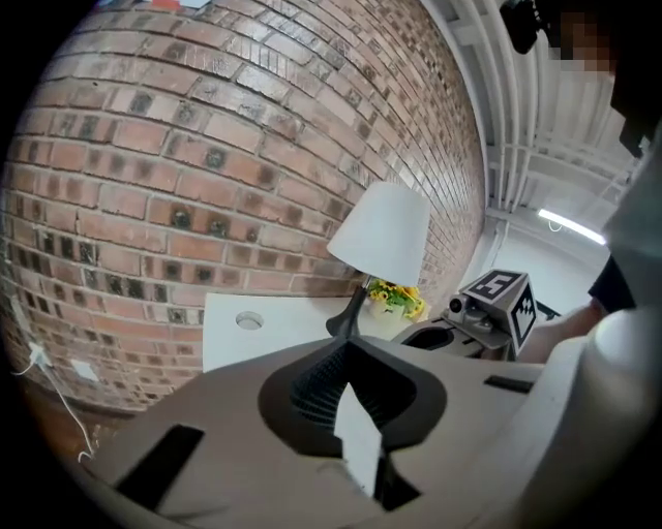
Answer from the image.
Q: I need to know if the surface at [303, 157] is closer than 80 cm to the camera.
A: Yes.
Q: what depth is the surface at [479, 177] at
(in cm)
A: Approximately 127.5 cm.
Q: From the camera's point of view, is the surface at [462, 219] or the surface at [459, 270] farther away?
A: The surface at [459, 270].
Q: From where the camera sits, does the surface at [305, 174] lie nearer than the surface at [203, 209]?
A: No.
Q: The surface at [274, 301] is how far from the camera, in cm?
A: Approximately 39.3 cm.
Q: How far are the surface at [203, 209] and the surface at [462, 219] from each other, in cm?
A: Approximately 178.7 cm.
